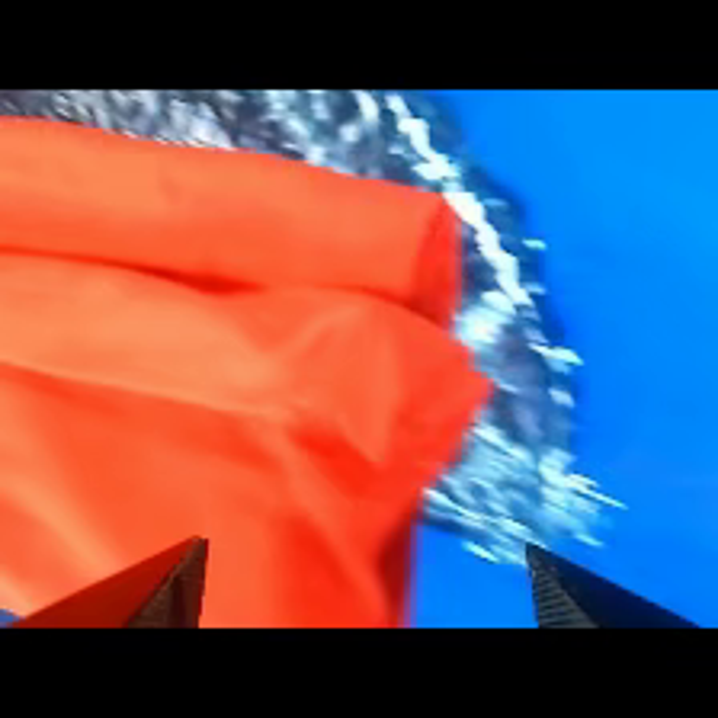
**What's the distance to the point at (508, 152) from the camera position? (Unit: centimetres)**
19.5 cm

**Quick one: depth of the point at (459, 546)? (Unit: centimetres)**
21.2 cm

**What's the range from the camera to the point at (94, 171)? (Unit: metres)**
0.234 m

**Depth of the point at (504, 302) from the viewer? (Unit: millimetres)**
200 mm

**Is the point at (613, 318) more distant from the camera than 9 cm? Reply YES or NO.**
YES

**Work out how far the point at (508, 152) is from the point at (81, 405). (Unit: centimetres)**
15.7 cm

